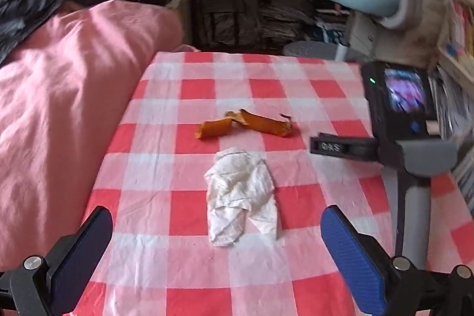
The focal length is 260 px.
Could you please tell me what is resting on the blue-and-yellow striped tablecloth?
The tablecloth is actually red and white checked, and a crumpled white tissue and some orange-brown peel are resting on it.
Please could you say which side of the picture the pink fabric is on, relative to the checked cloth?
The pink fabric is to the left of the checked cloth.
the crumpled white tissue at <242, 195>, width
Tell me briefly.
Maybe 7.3 cm.
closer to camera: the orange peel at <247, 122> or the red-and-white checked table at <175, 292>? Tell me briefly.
The red-and-white checked table, I think.
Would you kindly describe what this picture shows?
A gripper with two dark fingers faces a checked cloth holding a crumpled white tissue and orange-brown peel, with a dark handheld device with a lit screen on the right and pink fabric on the left.
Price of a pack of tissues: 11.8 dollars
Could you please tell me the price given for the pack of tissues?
11.8 dollars
